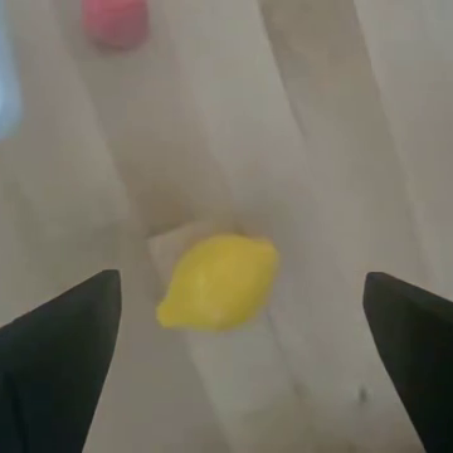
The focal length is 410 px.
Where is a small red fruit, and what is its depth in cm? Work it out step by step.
Position in the image: (115, 22)
Edges: (83, 25), (149, 25)
Size in pixels = 149 - 83 = 66 px
True size ≈ 3.0 cm
Depth = focal length × true size / size in pixels = 410 × 3.0 / 66 = 18.6 cm
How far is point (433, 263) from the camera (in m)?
0.225
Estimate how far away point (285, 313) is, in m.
0.219
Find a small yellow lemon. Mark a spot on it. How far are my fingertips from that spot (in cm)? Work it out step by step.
Where the fingertips would meet: at (250, 293), depth ≈ 10.9 cm
Small yellow lemon: at (219, 279), depth ≈ 17.5 cm
Forward = object depth - fingertip depth = 17.5 - 10.9 = 6.6 cm
Right of the fingertips ≈ -0.7 cm
Down from the fingertips ≈ 0.5 cm
Straight-line distance = √(forward² + right² + down²) = √(6.6² + (-0.7)² + 0.5²) = 6.7 cm
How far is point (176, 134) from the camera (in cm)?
20.0
